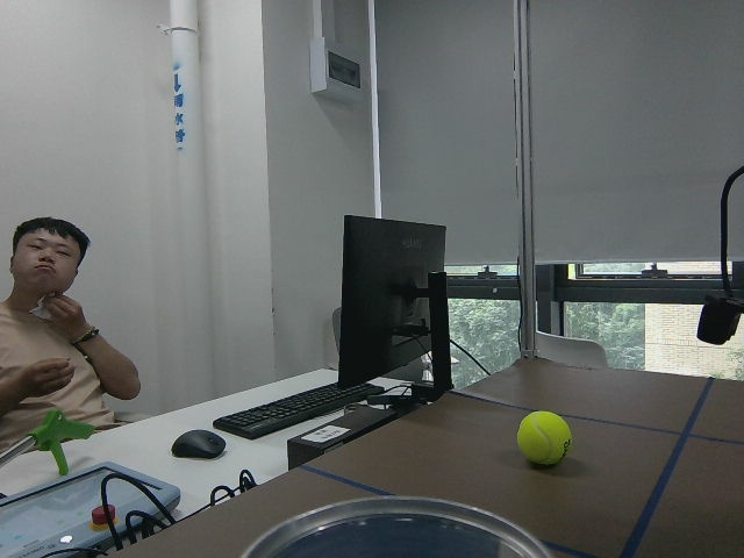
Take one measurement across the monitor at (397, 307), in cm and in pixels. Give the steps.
Real size ≈ 31.0 cm
Endpoints: (395, 367), (400, 221)
Size in the image = sqrt((400 - 395)^2 + (367 - 221)^2) = 146 px
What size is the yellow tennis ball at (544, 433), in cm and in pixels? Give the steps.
Real size ≈ 6.6 cm
Endpoints: (544, 410), (544, 464)
Size in the image = 464 - 410 = 54 px
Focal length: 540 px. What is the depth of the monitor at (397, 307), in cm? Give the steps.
Depth = focal length * real size / size in the image = 540 * 31.0 / 146 = 114.7 cm
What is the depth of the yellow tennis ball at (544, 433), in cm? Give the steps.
Depth = focal length * real size / size in the image = 540 * 6.6 / 54 = 66.0 cm
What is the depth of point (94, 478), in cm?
86.6
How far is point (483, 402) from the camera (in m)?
0.97
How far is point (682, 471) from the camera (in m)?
0.66
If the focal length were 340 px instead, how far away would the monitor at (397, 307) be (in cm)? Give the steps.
Depth = focal length * real size / size in the image = 340 * 31.0 / 146 = 72.2 cm
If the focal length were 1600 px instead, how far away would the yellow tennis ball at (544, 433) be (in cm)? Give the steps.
Depth = focal length * real size / size in the image = 1600 * 6.6 / 54 = 195.6 cm
